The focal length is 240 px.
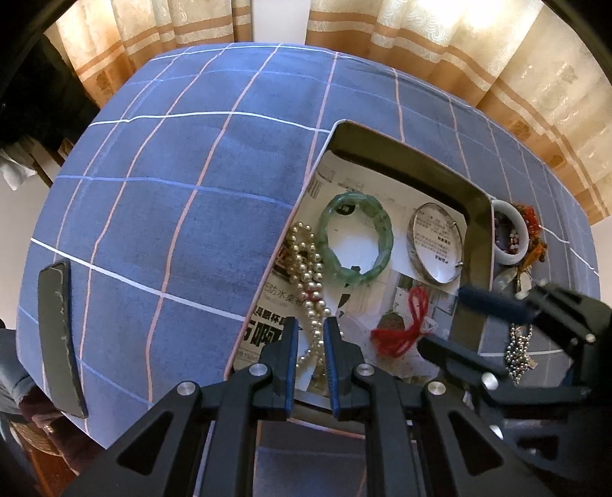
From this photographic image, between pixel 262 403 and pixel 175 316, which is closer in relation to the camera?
pixel 262 403

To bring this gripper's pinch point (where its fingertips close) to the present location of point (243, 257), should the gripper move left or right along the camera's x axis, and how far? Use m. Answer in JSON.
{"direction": "left", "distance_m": 0.046}

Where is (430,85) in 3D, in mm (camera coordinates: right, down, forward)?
(192, -279, 252)

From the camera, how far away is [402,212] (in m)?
0.186

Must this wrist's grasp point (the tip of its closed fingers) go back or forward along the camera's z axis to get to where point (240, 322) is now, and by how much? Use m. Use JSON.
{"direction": "forward", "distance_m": 0.022}

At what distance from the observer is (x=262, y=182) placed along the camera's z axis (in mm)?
180

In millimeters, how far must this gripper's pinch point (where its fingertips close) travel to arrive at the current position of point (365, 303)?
54

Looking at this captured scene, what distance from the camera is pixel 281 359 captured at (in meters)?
0.086

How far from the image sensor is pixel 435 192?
186mm

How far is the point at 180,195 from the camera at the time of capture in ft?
0.557

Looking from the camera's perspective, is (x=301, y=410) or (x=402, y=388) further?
(x=301, y=410)

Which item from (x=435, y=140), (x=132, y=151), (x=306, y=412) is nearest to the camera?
(x=306, y=412)

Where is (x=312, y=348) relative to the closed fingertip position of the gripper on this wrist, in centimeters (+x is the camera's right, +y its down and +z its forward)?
(0.3, 2.2, 1.8)

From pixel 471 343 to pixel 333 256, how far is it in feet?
0.394

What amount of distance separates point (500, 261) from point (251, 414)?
24.8cm

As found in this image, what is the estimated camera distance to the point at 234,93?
8.10 inches

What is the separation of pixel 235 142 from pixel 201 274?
0.404 feet

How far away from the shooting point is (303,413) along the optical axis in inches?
5.25

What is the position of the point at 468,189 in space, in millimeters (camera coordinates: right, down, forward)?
(136, -63, 159)

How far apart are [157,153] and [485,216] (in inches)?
12.19

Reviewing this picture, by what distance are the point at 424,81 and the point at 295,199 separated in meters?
0.314

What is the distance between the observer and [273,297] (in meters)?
0.152

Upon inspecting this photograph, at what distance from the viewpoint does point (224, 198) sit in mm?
173

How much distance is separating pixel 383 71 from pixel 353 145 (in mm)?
203

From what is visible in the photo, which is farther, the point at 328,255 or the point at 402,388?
the point at 328,255

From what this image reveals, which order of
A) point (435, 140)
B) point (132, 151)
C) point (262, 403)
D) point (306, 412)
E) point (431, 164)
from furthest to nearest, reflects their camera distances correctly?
point (435, 140), point (132, 151), point (431, 164), point (306, 412), point (262, 403)

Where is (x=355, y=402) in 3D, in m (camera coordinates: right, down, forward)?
(0.016, 0.046, 0.067)
